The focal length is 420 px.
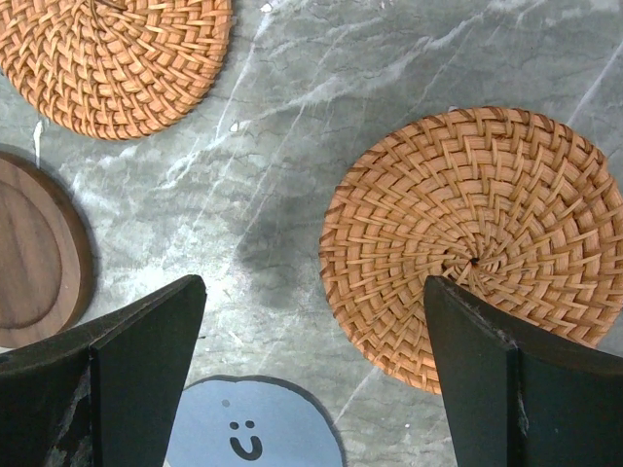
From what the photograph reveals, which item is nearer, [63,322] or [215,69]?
[215,69]

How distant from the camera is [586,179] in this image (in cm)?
13.0

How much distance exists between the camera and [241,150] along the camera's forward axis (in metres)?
0.161

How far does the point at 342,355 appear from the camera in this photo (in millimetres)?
172

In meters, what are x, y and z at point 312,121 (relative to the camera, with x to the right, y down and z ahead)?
(0.001, -0.041, 0.153)

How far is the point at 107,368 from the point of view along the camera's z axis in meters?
0.088

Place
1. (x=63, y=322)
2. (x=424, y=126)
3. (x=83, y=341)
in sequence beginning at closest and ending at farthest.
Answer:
(x=83, y=341) → (x=424, y=126) → (x=63, y=322)

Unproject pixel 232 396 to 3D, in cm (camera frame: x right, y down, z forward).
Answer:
(-3.4, 7.1, 18.5)

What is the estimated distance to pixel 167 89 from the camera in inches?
6.12

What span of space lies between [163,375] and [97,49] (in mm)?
119

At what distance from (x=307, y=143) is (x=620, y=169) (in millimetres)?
107

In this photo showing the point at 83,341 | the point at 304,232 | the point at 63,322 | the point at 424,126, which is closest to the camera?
the point at 83,341

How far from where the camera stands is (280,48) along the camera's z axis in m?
0.149

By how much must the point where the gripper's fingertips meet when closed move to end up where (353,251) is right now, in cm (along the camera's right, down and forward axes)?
(1.4, -1.2, 0.3)

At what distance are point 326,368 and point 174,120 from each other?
11.4cm

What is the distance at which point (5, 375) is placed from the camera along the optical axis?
0.212ft

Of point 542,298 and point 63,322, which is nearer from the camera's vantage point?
point 542,298

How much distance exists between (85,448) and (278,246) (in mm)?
97

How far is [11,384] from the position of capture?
0.206 ft

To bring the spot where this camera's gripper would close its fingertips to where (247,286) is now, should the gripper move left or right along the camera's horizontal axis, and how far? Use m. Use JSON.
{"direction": "left", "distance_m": 0.027}

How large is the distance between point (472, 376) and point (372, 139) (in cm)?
8.6

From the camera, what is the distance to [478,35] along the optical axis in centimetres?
13.5

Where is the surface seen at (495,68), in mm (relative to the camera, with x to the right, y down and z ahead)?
(61, -54, 136)

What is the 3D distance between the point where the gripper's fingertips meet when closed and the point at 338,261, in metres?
0.013

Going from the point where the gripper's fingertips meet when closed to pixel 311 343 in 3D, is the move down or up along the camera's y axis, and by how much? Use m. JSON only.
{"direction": "down", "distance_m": 0.027}

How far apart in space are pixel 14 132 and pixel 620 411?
216 millimetres

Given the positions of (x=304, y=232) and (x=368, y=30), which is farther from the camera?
(x=304, y=232)
